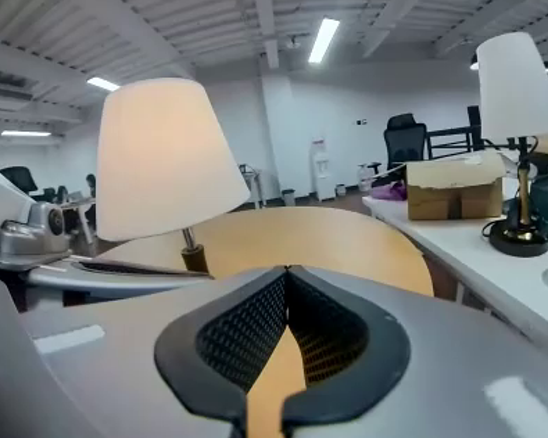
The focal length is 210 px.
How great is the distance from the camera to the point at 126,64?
2.448m

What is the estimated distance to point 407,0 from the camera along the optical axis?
4.348 ft

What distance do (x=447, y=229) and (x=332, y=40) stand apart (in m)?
4.026

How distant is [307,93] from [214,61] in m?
1.911

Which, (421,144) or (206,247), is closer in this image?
(206,247)

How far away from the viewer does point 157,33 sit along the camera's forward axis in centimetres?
187.9

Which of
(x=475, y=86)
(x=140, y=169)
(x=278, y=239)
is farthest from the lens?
(x=475, y=86)

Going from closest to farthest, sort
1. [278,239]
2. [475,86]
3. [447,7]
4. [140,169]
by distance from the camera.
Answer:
[140,169] → [278,239] → [447,7] → [475,86]

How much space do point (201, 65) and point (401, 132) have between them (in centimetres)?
370.7

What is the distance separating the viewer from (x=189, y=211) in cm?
20.3

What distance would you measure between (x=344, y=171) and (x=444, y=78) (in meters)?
3.112

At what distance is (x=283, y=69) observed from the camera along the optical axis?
3.147 m

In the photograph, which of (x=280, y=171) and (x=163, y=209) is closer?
(x=163, y=209)

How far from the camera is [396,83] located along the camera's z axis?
10.288 feet

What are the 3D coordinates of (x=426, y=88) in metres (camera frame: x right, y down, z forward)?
(3.172, -2.517, 3.069)

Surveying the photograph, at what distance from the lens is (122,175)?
0.184 m

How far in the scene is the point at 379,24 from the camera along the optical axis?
206.2 cm

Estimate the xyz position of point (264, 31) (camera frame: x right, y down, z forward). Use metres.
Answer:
(-0.165, -2.327, 1.944)

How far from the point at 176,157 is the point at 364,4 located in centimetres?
349.8

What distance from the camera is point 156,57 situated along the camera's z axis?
2.127 m

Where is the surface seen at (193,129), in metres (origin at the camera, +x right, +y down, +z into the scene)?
(-0.091, -0.095, 0.209)

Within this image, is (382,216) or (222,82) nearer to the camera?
(382,216)

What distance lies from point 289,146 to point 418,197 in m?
3.404
